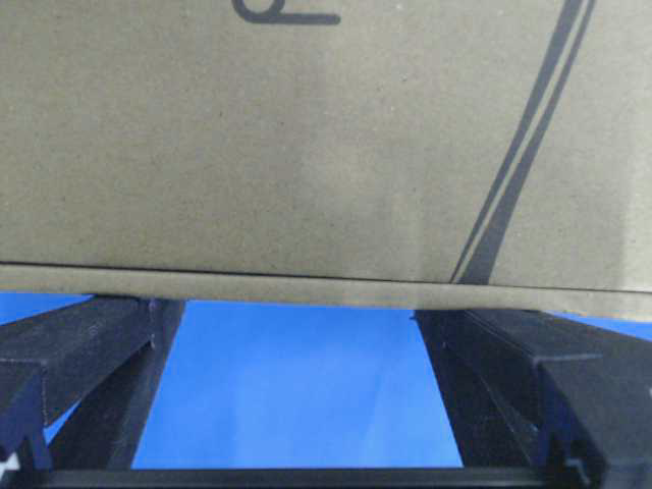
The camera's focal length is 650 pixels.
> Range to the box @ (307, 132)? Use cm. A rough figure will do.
13 cm.
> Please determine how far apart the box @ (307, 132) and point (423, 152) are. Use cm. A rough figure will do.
2 cm.
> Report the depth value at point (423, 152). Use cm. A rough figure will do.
13 cm.
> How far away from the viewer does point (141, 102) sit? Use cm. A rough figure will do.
12 cm.
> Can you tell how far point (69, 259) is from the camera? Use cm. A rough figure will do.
13 cm.
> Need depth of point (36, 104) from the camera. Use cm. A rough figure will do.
12 cm.
